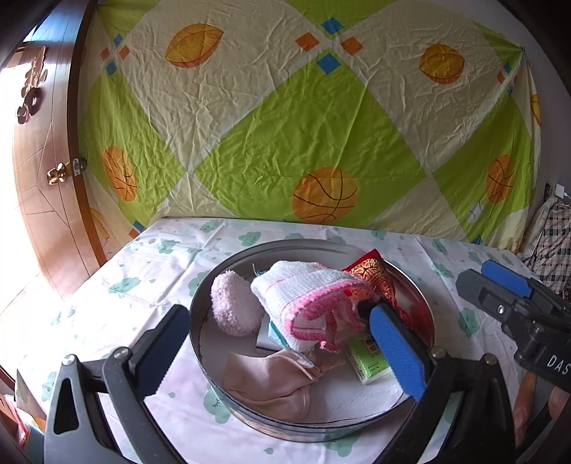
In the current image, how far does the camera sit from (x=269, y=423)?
11.3 centimetres

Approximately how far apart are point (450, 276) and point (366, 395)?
0.322 metres

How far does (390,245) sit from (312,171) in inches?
9.42

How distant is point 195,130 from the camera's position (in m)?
0.404

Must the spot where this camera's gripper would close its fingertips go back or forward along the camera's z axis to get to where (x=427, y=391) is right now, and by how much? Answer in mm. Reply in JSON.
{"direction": "back", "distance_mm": 85}

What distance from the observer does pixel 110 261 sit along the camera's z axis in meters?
0.365

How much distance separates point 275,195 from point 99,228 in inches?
26.02

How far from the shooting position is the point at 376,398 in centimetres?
16.4

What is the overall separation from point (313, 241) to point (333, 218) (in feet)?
0.644

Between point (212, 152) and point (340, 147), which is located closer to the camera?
point (340, 147)

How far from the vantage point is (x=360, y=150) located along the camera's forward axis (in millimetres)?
394

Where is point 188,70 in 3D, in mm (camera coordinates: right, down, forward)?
(-196, -375, 329)

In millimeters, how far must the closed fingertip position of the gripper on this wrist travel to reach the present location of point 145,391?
92

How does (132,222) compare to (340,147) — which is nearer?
(340,147)

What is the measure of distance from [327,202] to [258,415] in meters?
0.431

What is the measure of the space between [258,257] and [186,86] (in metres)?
0.400

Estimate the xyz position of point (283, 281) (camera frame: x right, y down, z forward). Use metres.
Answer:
(0.003, 0.025, 0.142)

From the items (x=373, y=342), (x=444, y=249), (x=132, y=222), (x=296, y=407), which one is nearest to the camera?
(x=296, y=407)

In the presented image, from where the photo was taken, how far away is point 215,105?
1.221 ft

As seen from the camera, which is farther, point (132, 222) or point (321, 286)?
point (132, 222)

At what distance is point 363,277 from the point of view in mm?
249

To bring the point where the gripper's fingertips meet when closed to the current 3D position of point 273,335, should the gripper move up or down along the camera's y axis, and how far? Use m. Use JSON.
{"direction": "down", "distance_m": 0.052}

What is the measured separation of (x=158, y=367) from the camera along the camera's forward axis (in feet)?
0.229

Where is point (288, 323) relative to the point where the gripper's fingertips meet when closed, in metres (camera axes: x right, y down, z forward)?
(0.006, 0.010, -0.012)

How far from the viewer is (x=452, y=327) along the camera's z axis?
23.4cm

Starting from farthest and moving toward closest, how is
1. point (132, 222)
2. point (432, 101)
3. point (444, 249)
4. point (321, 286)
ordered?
1. point (132, 222)
2. point (444, 249)
3. point (432, 101)
4. point (321, 286)

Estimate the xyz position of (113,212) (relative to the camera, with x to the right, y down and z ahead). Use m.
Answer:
(-0.550, -0.104, 0.567)
